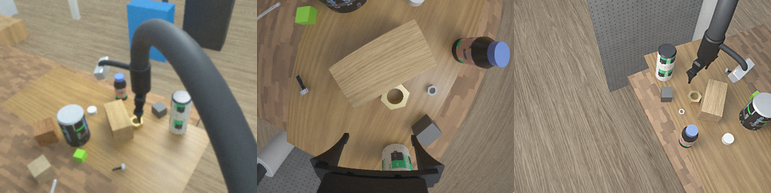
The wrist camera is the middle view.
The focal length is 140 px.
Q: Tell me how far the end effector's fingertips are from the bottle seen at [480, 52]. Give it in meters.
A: roughly 0.155 meters
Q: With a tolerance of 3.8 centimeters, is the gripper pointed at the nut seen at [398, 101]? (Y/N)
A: Y
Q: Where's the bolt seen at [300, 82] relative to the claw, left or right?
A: left
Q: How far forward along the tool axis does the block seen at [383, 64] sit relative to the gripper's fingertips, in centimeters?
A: roughly 2.2 centimeters
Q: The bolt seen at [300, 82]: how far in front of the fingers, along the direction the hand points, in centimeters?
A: roughly 6.7 centimeters
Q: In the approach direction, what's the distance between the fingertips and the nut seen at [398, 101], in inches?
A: roughly 2.9 inches
